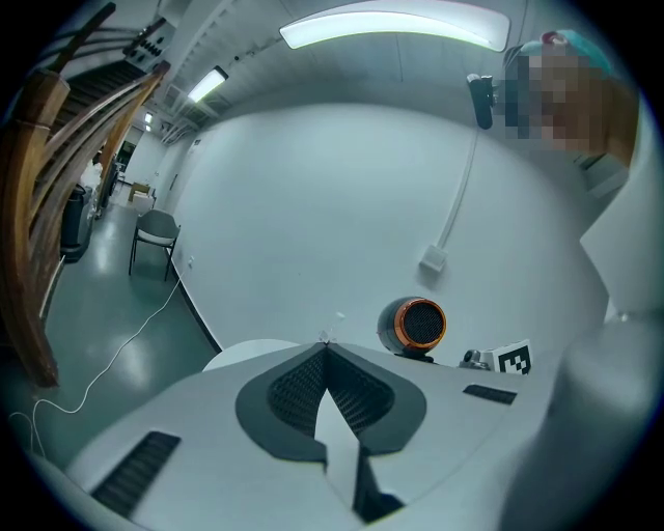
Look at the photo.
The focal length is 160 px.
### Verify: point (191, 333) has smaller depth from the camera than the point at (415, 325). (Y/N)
N.

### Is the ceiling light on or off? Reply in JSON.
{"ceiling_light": "on"}

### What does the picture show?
A wide-angle view from a gripper over a white table, with a dark round device with an orange rim on it and a white wall behind.

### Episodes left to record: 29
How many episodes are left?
There are 29 episodes left to record.

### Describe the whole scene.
A gripper with dark, textured fingers is held over a white table, where a dark round device with an orange rim stands near a black-and-white marker. To the left, a corridor with a greenish floor holds a chair, a wooden railing and a white cable. A person with a blurred face is at the upper right.

